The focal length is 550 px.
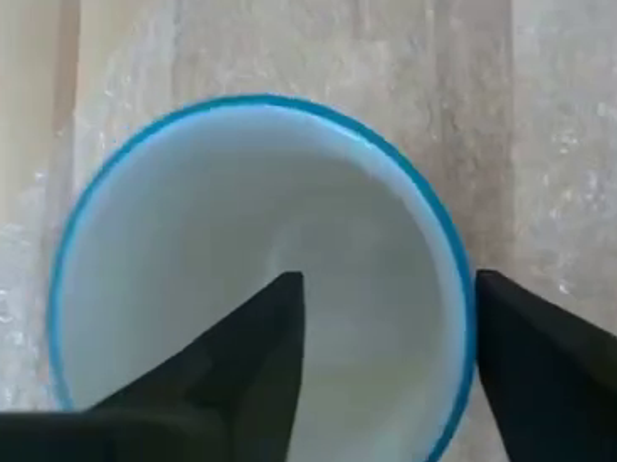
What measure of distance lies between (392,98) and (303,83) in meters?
0.036

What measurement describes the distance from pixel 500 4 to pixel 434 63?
0.033 m

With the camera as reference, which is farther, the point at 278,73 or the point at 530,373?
the point at 278,73

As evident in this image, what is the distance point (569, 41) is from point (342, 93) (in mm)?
86

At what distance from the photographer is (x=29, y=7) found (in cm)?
24.4

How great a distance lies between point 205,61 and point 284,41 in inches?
1.34

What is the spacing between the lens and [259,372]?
2.68 inches

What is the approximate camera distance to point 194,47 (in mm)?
225

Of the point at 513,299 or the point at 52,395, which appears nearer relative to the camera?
the point at 513,299

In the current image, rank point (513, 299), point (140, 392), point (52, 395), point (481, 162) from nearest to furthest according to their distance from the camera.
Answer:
point (140, 392) < point (513, 299) < point (481, 162) < point (52, 395)

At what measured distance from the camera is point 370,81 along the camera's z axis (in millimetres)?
207

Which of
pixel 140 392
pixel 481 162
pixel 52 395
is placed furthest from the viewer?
pixel 52 395

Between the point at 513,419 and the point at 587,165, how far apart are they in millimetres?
134

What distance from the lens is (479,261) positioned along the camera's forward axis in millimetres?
197

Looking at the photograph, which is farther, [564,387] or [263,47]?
[263,47]

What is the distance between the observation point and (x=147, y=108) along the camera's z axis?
0.752ft

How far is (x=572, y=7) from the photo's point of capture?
19.0 cm

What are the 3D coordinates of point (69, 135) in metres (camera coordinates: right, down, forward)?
(-0.102, -0.041, 0.238)

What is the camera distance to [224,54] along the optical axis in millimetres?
222

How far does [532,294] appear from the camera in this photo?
9.1cm

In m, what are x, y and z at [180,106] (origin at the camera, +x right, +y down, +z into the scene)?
(-0.052, -0.051, 0.226)

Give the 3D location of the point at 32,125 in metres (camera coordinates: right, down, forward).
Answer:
(-0.119, -0.046, 0.242)

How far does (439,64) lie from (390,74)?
0.062 feet
